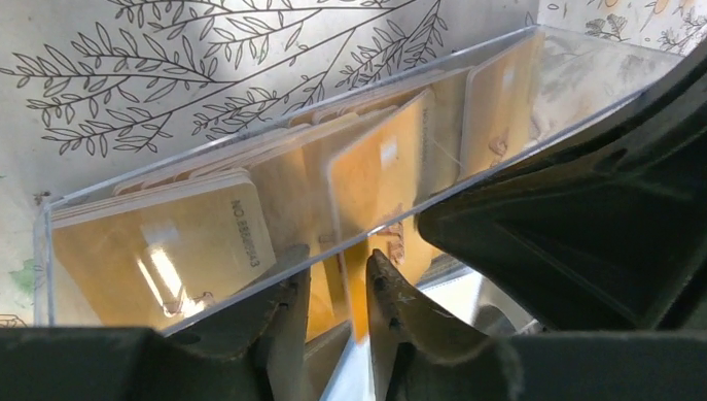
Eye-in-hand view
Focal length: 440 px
the point at (x=97, y=39) depth estimate: 10.3 centimetres
distance from camera to the point at (x=203, y=268): 12.6 centimetres
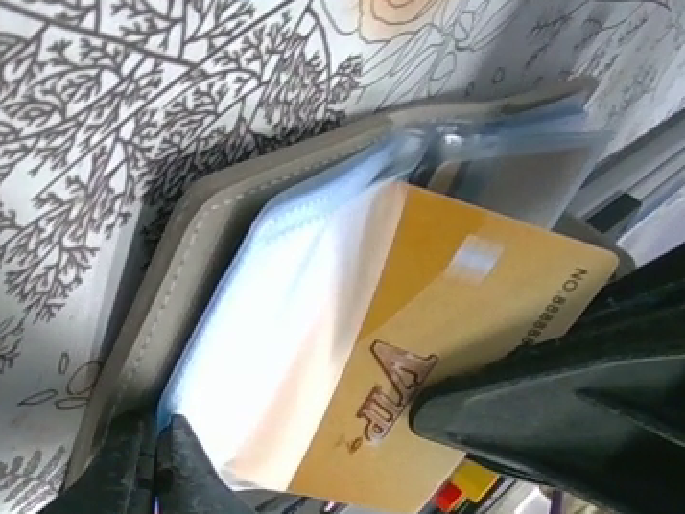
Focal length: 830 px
the point at (x=235, y=397) depth estimate: 15.8 centimetres
distance from camera to the point at (x=611, y=79): 28.8 centimetres
